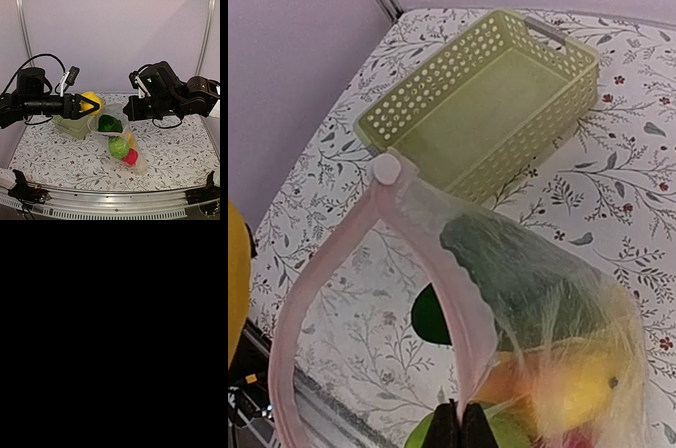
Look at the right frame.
So how far is the surface at column 400, row 266 from the surface at column 642, row 167?
Approx. 13.1 inches
Please tell me the depth of the surface at column 400, row 266 as seen from the camera.
Approx. 19.4 inches
Is the camera closer to the surface at column 324, row 152 than to the surface at column 378, row 329? Yes or no?
No
Looking at this photo, what's the depth of the surface at column 344, row 345?
Approx. 18.7 inches
